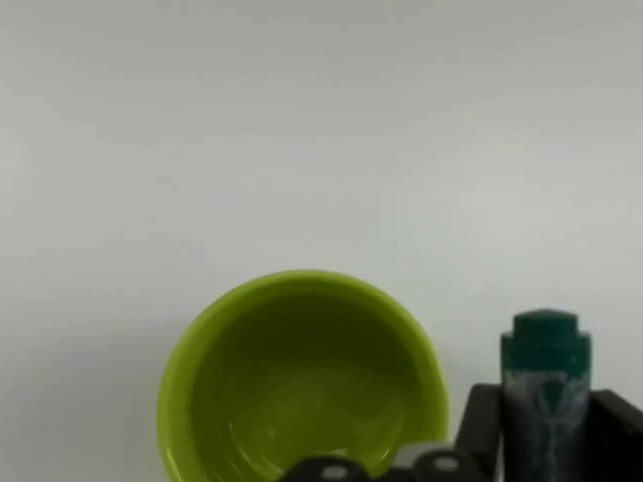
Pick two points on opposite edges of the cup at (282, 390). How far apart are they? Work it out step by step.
Actual span ≈ 8.3 cm
Endpoints: (158, 442), (424, 331)
Span in the image = sqrt((424 - 158)^2 + (442 - 331)^2) = 288 px
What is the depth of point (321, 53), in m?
0.315
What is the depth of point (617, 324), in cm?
32.5
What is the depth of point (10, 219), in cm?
29.9
